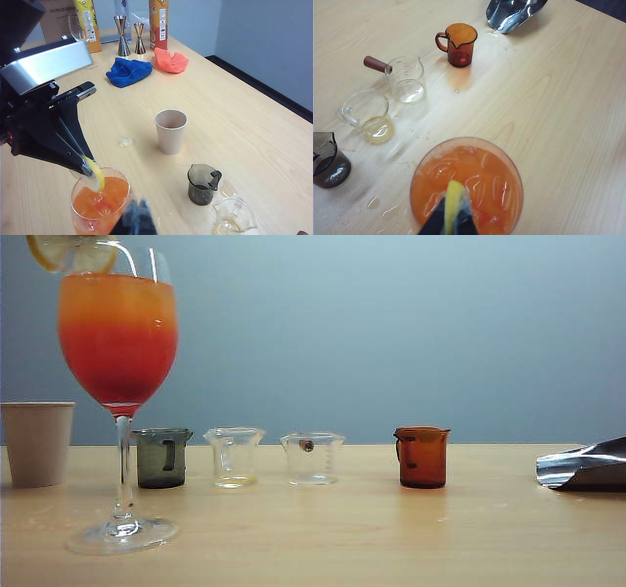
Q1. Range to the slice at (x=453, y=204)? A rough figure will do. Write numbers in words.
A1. ninety-five millimetres

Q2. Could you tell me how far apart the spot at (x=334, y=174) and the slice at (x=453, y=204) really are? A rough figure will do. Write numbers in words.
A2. two hundred fifty-six millimetres

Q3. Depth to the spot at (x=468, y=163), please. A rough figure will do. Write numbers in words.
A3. one hundred fifty-one millimetres

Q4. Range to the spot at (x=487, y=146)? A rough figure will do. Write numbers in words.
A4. three hundred fifty-eight millimetres

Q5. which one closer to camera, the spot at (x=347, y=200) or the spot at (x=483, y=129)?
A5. the spot at (x=347, y=200)

